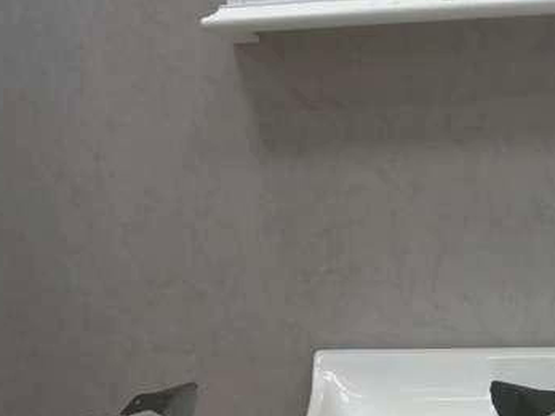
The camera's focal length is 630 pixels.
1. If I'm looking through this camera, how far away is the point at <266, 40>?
0.714m from the camera.
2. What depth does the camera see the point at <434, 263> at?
About 0.724m from the camera.
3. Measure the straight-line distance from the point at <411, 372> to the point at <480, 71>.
Somewhere around 0.347m.
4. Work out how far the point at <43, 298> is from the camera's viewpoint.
About 0.811m from the camera.
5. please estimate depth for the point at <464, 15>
Close to 0.572m.
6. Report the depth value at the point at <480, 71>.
About 0.682m.
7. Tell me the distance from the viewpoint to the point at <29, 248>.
Around 0.802m.
